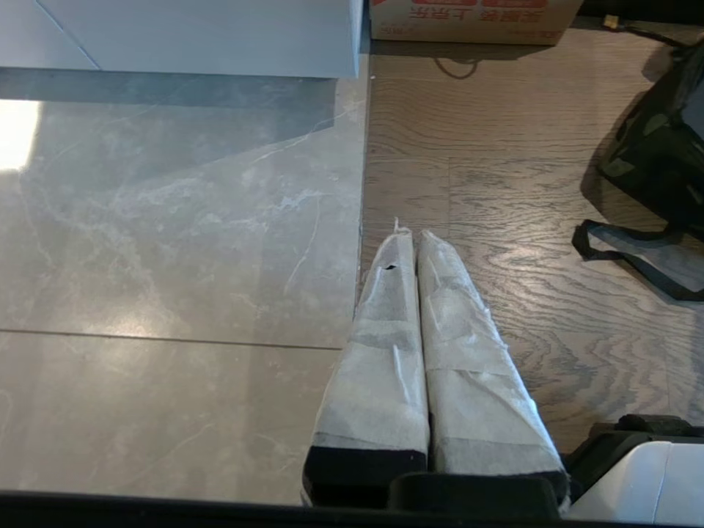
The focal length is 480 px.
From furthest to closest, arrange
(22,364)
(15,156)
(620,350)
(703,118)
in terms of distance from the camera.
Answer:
(15,156), (22,364), (620,350), (703,118)

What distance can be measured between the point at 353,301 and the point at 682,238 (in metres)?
0.489

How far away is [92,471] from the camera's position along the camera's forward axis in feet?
2.077

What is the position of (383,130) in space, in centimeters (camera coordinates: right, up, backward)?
(5.3, 20.8, -72.5)

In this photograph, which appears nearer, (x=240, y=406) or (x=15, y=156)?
(x=240, y=406)

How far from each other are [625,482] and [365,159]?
0.526 m

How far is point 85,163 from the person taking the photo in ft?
2.431

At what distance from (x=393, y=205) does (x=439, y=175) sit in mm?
85

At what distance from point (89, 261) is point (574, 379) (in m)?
0.717

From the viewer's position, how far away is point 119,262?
0.698m

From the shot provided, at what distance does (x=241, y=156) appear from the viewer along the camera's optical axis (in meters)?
0.728

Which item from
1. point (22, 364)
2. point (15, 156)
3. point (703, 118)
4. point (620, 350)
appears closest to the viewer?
point (703, 118)

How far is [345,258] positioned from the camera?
681mm

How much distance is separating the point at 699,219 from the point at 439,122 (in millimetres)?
389

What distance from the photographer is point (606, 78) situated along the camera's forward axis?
72.2cm

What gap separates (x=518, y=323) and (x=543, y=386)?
0.093m

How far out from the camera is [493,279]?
663 mm

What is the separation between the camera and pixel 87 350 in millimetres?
671

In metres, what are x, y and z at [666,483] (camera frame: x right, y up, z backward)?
(0.265, -0.185, -0.373)

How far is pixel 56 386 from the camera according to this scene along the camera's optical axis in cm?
66.4

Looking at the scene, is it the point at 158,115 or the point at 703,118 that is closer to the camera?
the point at 703,118

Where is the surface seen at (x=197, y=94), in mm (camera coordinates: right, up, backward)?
(-244, 273, -761)

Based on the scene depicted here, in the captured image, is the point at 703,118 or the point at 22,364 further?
the point at 22,364
